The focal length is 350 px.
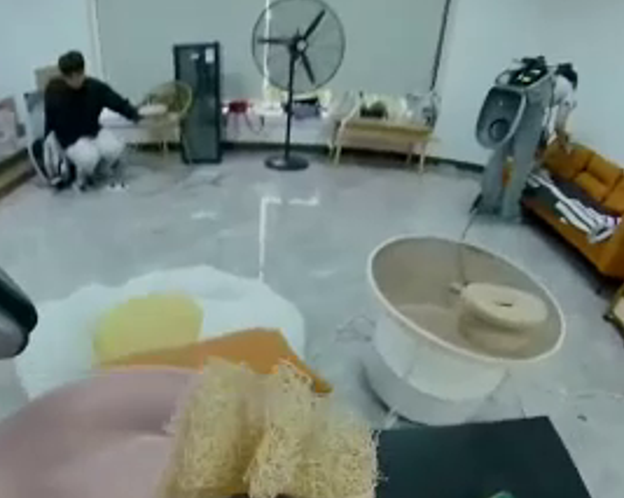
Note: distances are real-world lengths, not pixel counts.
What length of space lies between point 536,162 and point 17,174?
433.3cm

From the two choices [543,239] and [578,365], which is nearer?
[578,365]

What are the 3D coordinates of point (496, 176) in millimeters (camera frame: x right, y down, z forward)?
(1418, -589, 2640)

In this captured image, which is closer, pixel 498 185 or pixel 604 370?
pixel 604 370

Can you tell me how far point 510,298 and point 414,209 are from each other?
1854mm

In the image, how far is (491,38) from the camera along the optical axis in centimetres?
307.1

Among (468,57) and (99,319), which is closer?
(99,319)

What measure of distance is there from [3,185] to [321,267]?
2733mm

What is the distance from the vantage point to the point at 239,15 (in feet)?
9.761

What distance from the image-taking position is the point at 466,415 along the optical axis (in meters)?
0.963

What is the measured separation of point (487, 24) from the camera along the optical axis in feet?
9.882

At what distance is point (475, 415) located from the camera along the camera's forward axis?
1.078 metres

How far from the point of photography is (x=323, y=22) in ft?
8.474

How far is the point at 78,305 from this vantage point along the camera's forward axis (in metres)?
1.148

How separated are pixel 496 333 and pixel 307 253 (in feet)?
4.114

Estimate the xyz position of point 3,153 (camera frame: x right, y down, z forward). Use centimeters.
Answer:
(-291.5, -106.8, 272.3)

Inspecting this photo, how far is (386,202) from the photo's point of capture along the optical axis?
8.647 ft
